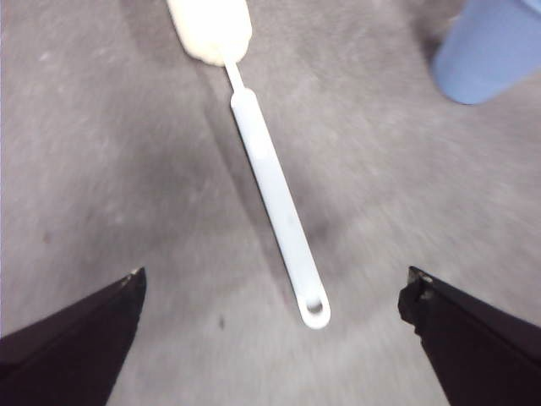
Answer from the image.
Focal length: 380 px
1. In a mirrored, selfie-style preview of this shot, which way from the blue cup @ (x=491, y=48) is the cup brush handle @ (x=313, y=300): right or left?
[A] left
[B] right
B
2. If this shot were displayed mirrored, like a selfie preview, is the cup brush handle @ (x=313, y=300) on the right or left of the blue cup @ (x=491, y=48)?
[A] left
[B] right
B
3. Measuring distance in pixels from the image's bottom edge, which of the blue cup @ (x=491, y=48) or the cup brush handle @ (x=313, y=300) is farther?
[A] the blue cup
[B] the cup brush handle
A
